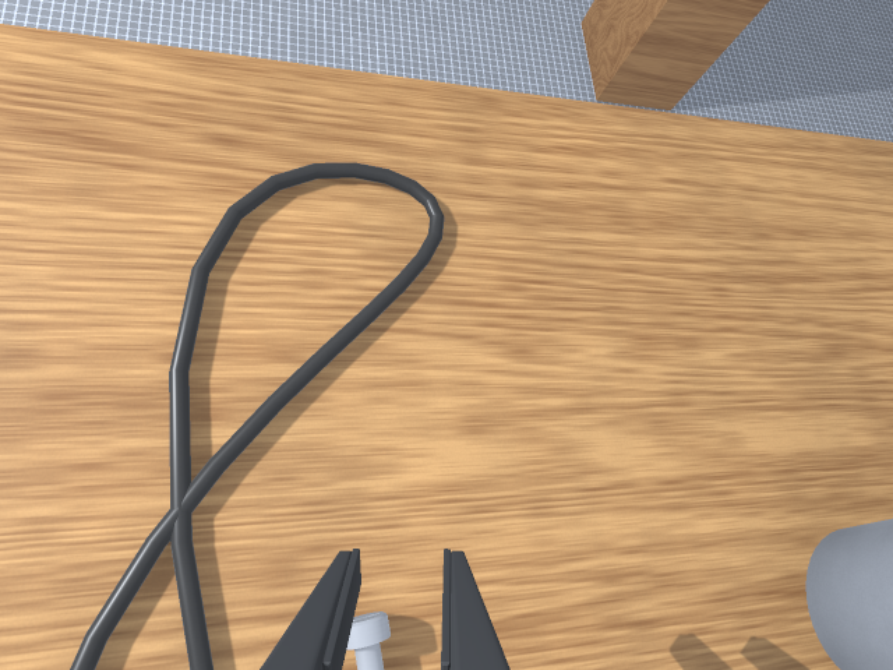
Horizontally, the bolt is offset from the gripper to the left.
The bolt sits 17 centimetres from the camera.
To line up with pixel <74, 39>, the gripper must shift left.
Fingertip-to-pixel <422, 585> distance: 9 centimetres.
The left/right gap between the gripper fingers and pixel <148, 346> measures 9 centimetres left.
